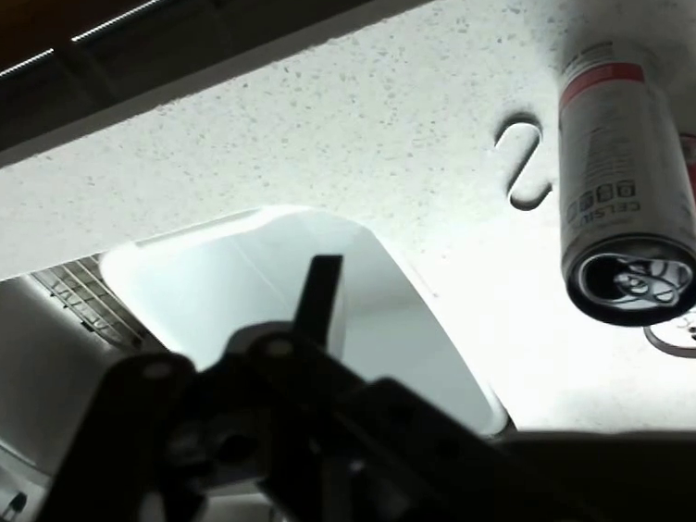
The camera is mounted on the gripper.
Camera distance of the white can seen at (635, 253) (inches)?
10.3 inches

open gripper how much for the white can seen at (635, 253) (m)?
0.053 meters

